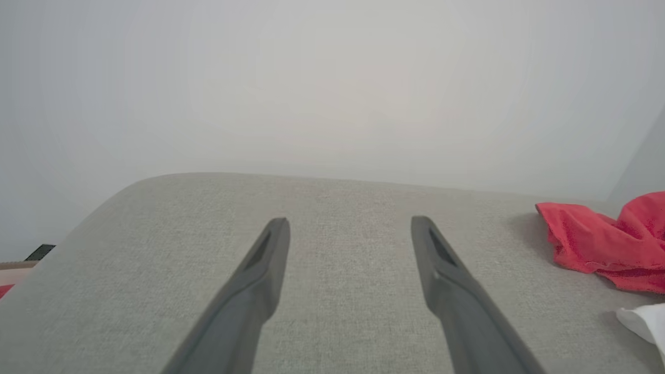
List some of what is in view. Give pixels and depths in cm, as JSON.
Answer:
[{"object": "garment", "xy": [644, 253], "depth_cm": 26.2}]

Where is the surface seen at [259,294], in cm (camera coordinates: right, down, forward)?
(-1.8, 2.6, 7.7)

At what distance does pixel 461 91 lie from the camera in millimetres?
551

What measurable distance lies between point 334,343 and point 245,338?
0.578 ft

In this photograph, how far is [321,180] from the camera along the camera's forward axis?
0.426 meters

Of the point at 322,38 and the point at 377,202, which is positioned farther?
the point at 322,38

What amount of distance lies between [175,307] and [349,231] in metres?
0.168

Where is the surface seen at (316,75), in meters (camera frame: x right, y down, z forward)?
(-0.028, -0.195, 0.530)

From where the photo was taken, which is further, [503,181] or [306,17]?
[503,181]

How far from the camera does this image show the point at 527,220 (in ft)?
1.164

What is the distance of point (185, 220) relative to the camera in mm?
346

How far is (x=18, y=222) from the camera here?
2.262 ft

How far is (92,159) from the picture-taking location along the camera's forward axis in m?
0.624

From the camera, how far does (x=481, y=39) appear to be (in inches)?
19.65

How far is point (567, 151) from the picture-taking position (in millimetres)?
629

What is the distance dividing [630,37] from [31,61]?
3.466ft

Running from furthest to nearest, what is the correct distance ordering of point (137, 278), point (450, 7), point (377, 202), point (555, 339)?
point (450, 7) > point (377, 202) > point (137, 278) > point (555, 339)

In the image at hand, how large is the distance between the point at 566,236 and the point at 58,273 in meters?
0.487
